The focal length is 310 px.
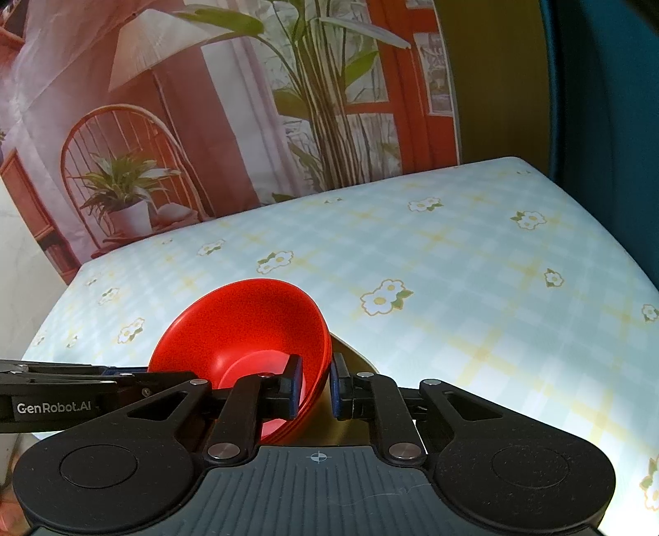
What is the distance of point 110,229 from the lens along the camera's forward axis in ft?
2.171

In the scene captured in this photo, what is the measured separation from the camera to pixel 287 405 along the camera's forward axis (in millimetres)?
91

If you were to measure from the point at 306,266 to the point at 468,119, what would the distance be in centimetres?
39.2

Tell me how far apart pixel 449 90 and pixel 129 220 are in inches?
29.10

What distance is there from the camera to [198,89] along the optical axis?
43.2 cm

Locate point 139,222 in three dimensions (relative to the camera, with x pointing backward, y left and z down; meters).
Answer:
(-0.636, 0.432, -0.161)

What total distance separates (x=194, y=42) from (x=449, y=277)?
53.9cm

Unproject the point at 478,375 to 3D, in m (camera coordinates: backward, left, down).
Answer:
(-0.187, -0.111, 0.060)

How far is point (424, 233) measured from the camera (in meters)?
0.326

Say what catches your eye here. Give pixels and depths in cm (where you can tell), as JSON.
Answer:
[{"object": "printed backdrop", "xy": [206, 124], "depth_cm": 48.3}, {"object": "plates", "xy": [350, 425]}]

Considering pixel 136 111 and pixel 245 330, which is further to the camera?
pixel 136 111

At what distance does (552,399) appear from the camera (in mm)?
151

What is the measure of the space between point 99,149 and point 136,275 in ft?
1.155

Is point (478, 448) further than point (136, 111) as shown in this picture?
No

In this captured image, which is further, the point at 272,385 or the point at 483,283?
the point at 483,283

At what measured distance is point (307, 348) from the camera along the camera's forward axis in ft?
0.587

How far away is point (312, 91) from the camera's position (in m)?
0.431

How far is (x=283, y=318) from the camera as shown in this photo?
18.8 centimetres
